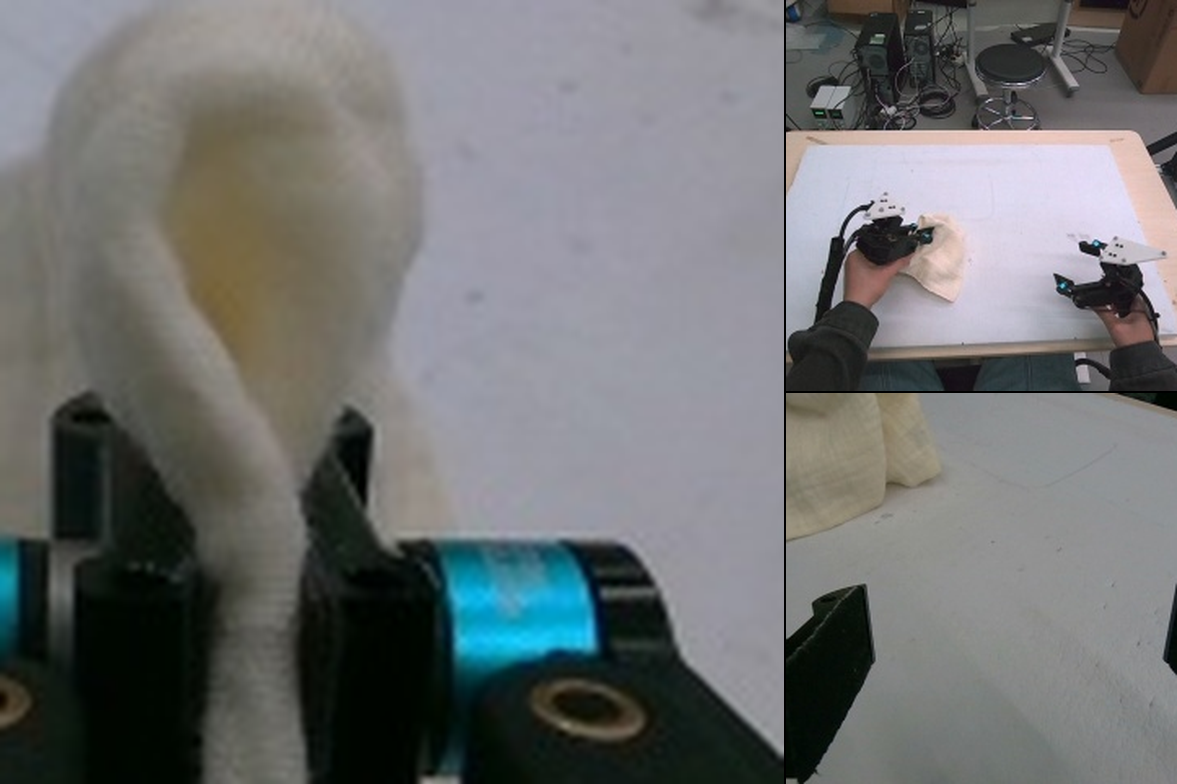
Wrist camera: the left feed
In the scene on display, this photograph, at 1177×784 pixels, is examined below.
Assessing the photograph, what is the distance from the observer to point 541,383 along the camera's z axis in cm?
26.6

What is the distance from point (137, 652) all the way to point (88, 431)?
2.3 centimetres

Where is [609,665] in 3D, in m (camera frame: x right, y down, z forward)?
(0.012, 0.015, 0.080)

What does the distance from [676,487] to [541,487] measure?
2.7cm

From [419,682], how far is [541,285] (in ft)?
0.680

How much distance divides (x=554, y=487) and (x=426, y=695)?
16.7cm

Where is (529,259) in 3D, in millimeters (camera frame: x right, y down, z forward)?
(26, -27, 290)

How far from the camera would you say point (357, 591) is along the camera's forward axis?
0.085 meters

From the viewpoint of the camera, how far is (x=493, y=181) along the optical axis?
304mm

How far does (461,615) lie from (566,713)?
0.012 m

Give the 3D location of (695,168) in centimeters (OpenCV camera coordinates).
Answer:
(6.6, -5.1, 32.9)

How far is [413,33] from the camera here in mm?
334

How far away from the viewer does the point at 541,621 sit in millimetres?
87

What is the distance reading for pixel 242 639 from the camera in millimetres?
89

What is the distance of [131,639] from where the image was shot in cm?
8.2

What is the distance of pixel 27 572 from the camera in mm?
86

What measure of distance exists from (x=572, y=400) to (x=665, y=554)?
0.114ft

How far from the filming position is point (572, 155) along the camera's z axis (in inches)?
12.53
